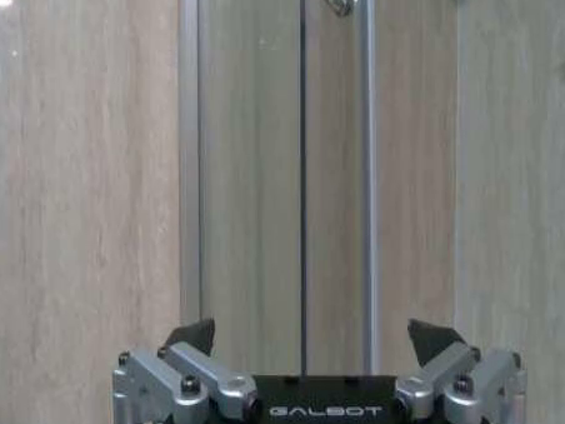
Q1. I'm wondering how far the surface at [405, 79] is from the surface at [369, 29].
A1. My estimate is 701 millimeters.

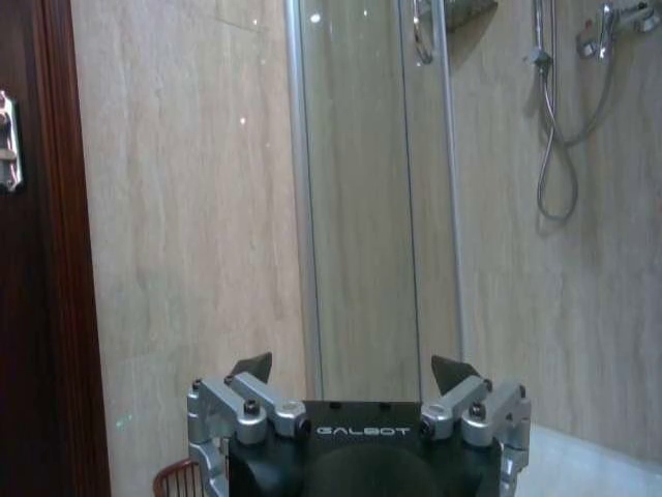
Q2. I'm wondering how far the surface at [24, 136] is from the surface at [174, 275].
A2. My estimate is 353 millimeters.

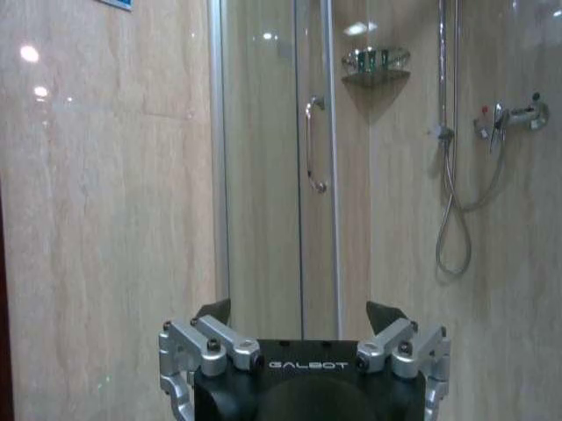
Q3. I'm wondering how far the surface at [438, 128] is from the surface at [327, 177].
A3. My estimate is 707 millimeters.

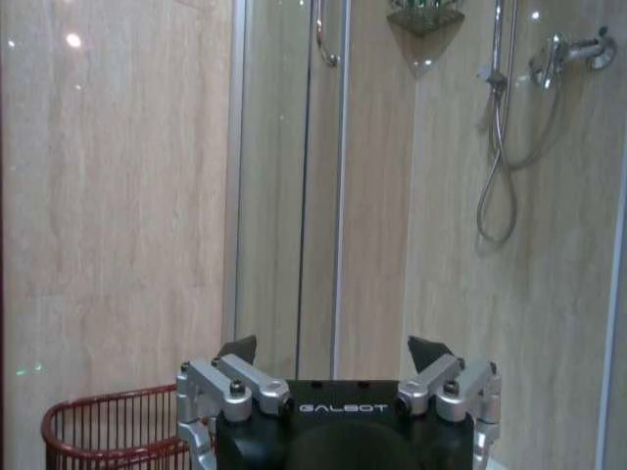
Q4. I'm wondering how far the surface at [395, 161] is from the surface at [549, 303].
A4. My estimate is 667 millimeters.

